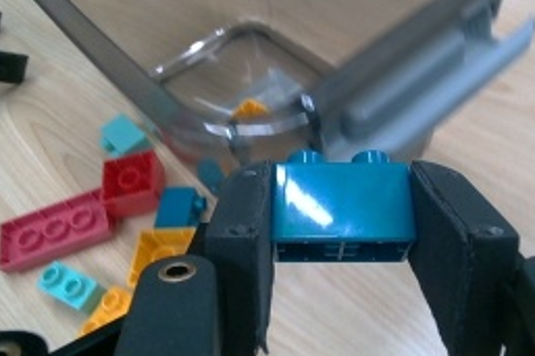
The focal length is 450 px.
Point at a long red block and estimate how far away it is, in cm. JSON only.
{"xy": [71, 225], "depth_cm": 26.1}
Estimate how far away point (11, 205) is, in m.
0.291
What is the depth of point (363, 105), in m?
0.154
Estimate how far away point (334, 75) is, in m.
0.143
